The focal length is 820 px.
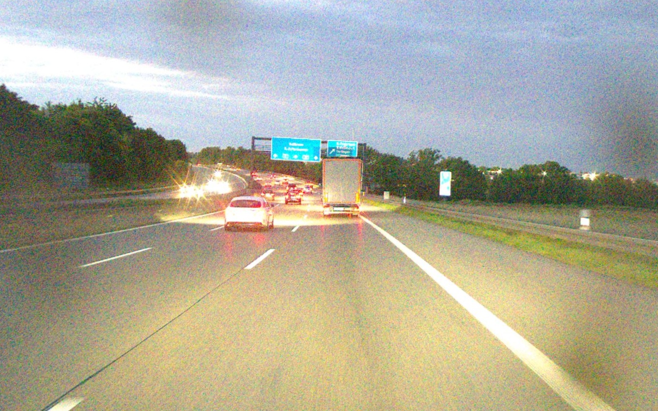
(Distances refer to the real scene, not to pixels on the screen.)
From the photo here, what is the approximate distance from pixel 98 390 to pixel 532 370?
3689 mm

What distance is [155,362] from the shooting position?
304 inches

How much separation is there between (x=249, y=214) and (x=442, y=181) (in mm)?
24520

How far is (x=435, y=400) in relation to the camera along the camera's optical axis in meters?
6.29

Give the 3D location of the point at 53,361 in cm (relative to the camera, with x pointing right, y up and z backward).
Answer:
(-253, -137, -774)

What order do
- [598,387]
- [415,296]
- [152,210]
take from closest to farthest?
[598,387]
[415,296]
[152,210]

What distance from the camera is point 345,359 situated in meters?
7.83

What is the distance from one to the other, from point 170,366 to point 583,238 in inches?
612

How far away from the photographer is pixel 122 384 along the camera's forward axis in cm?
678

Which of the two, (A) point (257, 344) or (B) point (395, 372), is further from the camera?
(A) point (257, 344)

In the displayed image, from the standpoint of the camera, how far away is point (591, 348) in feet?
27.6

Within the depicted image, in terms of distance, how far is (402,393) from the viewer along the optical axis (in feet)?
21.4

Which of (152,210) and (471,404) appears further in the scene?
(152,210)

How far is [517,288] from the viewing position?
14083 millimetres

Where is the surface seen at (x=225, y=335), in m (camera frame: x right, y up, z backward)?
(-1.14, -1.37, -9.23)

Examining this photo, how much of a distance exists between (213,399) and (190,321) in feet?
12.5

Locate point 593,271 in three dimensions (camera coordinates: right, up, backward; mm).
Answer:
(5670, -1343, -17380)

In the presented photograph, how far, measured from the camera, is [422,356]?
7942 mm

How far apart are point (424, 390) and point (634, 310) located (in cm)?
593

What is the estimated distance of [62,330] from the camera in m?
9.38

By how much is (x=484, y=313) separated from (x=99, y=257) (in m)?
12.3

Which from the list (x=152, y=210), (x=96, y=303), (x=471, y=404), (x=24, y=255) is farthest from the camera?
(x=152, y=210)

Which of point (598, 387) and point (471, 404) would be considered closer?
point (471, 404)
